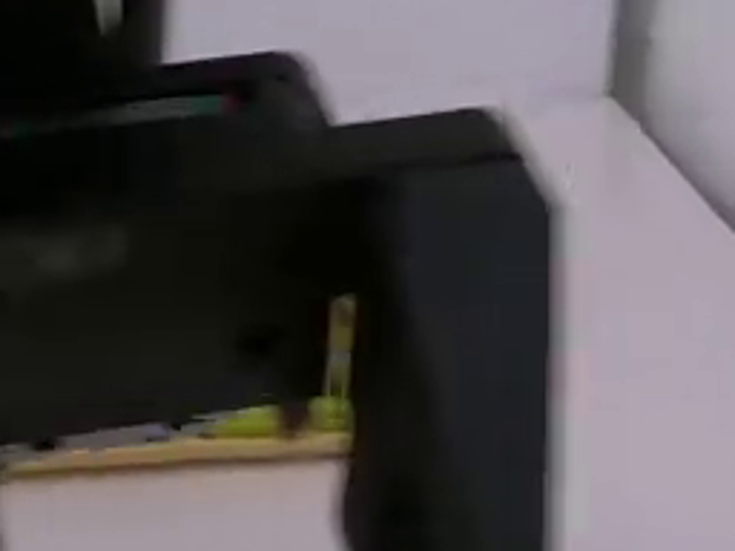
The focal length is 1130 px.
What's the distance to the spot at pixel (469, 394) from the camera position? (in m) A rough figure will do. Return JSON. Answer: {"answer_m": 0.12}
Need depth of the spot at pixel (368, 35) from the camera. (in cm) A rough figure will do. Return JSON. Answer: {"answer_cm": 84}
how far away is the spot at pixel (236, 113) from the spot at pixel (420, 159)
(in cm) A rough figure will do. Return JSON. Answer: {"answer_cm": 2}
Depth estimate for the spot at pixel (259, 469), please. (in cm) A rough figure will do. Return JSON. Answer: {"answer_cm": 49}
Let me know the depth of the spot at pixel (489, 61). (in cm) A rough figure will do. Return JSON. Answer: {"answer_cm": 86}
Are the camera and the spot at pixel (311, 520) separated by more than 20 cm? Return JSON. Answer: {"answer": true}
